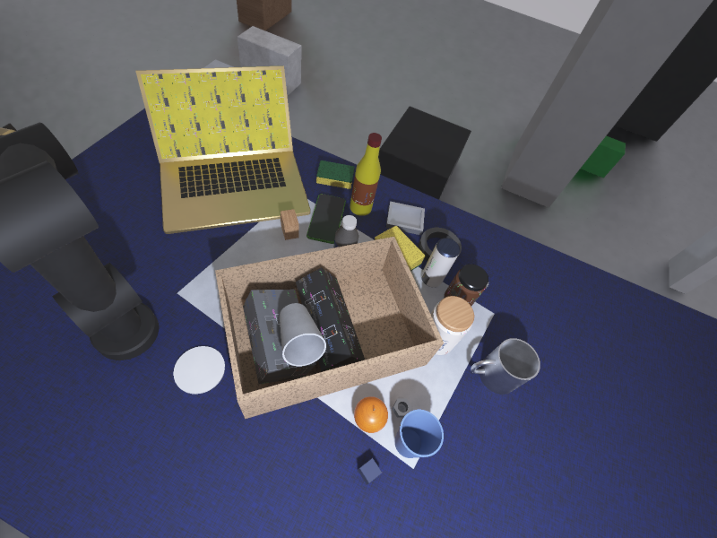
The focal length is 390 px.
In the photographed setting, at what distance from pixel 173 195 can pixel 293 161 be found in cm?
32.8

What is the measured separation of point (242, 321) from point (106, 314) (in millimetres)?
255

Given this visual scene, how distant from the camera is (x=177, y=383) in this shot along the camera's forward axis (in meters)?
0.751

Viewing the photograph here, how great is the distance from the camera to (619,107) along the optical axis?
1958mm

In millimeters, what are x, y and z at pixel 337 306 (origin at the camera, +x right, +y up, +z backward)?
(-43, -75, -797)

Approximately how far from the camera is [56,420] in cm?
69.4

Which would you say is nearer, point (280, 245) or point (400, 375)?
point (400, 375)

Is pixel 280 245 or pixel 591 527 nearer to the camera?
pixel 591 527

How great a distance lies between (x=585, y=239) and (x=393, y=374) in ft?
7.022

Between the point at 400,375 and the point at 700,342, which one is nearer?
the point at 400,375

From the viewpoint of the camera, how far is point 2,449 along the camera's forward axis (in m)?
0.659

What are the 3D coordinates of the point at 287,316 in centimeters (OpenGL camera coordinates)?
(-12.9, -8.7, -71.6)

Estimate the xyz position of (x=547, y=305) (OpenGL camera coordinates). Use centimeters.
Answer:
(46.6, -9.0, -97.3)

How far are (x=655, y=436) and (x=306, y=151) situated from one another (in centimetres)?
109.7

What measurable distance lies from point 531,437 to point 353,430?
1.183 ft

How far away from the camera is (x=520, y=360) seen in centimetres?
83.4

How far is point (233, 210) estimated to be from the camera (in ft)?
3.239

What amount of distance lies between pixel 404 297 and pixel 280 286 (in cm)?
27.3

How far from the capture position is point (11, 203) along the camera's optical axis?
40.3 cm

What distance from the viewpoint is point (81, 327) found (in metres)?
0.629

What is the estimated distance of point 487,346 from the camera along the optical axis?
888 mm
